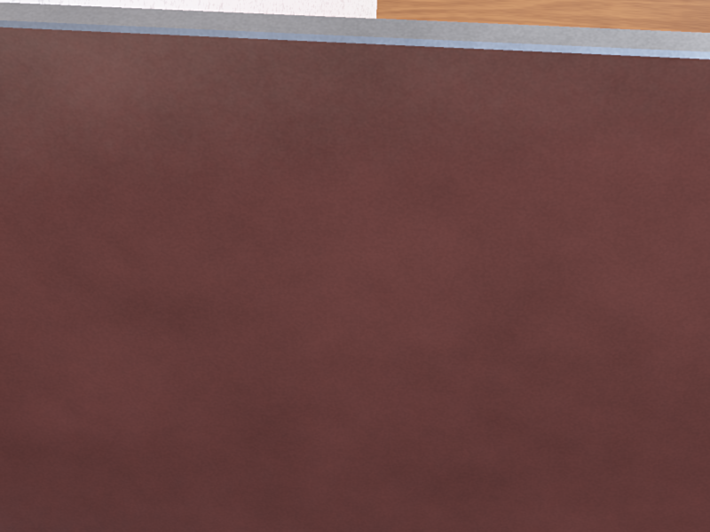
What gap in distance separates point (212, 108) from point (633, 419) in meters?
0.14

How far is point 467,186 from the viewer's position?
1.194ft

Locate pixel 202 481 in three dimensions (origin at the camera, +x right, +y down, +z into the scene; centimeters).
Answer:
(-4.2, 5.9, 45.8)

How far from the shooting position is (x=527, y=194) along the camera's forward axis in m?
0.36

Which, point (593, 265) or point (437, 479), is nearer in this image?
point (593, 265)

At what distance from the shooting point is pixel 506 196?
0.36 meters

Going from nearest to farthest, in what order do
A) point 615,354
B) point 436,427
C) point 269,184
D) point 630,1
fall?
point 269,184 → point 615,354 → point 436,427 → point 630,1

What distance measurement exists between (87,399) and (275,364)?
2.16 inches

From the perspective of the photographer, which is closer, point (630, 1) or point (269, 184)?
point (269, 184)

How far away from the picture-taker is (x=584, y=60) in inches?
13.17

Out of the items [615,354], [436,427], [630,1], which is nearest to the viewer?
[615,354]

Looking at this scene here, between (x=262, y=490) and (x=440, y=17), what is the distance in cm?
245.6

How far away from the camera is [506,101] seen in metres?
0.34

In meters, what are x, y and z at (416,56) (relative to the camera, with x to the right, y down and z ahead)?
(0.013, -0.043, 0.339)

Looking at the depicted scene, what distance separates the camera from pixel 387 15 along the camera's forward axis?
2880mm

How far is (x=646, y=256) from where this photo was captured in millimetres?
374

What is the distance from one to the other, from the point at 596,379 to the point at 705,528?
6.9 centimetres

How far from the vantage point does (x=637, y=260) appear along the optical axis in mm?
375

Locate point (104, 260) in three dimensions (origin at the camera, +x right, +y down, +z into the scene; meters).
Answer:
(-0.060, -0.001, 0.396)

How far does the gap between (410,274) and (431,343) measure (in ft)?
0.08

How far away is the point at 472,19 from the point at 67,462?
2.45 meters

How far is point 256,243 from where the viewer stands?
385 mm

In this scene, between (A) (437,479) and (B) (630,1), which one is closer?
(A) (437,479)
